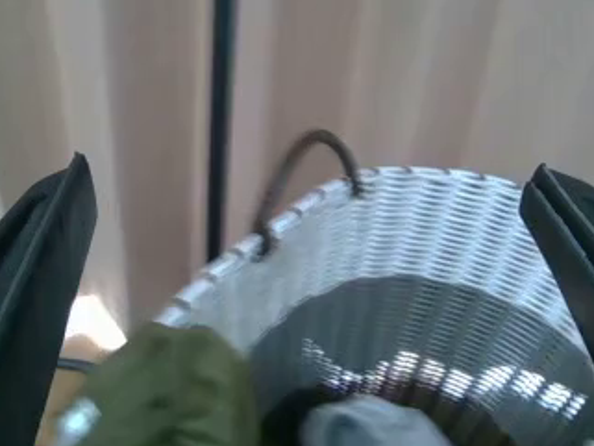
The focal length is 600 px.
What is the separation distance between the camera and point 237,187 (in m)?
0.833

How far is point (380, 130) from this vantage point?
0.771m

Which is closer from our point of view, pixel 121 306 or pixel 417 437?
pixel 417 437

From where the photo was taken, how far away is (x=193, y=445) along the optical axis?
1.168 ft

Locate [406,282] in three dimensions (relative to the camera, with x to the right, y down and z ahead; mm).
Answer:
(129, 71, 729)

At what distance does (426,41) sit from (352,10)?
9.5cm

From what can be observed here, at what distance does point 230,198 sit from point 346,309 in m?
0.239

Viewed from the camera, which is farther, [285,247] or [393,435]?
[285,247]

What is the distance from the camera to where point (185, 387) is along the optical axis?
364mm

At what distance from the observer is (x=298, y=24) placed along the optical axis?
69.4 cm

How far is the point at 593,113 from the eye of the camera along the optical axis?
2.523 ft

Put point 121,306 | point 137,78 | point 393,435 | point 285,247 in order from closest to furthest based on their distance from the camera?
point 393,435 → point 285,247 → point 137,78 → point 121,306

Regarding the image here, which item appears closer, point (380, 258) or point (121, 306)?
point (380, 258)

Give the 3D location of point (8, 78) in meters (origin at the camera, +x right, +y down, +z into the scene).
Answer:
(-0.365, -0.182, 0.742)

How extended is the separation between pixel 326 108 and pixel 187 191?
0.236 metres

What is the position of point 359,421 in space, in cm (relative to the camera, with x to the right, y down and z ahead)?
(3.5, 11.2, 34.4)

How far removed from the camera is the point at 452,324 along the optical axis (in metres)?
0.750

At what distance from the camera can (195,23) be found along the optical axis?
2.312 feet

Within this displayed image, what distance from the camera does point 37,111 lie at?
763mm

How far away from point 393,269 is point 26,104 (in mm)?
506

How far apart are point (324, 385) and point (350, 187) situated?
0.852 ft

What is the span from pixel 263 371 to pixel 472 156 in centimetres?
39.7

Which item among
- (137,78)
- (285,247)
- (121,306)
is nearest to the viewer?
(285,247)
